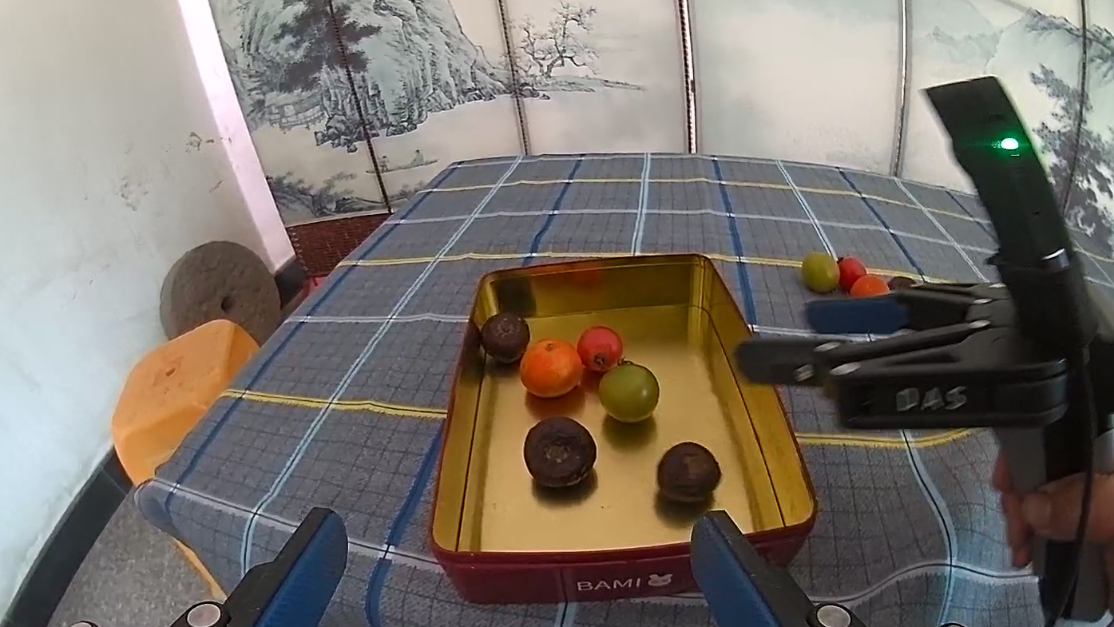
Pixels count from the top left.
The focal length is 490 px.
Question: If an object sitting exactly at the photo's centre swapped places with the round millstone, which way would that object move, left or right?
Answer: left

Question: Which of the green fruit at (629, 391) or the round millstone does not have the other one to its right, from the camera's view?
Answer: the green fruit

